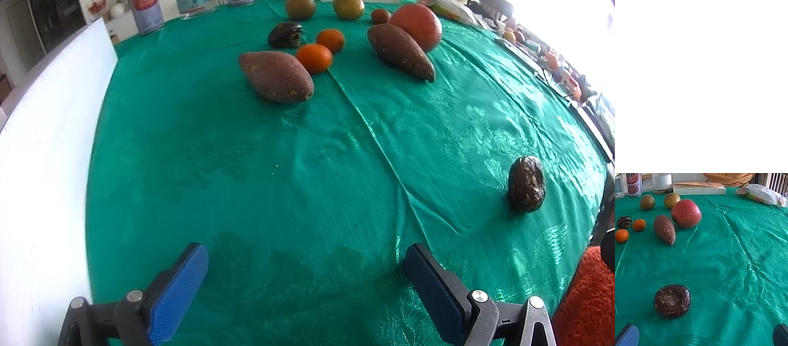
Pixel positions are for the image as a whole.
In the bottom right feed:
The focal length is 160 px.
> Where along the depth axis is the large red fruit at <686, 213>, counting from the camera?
approx. 12 inches
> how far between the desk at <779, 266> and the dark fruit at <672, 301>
approx. 8 inches
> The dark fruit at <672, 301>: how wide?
approx. 2 inches
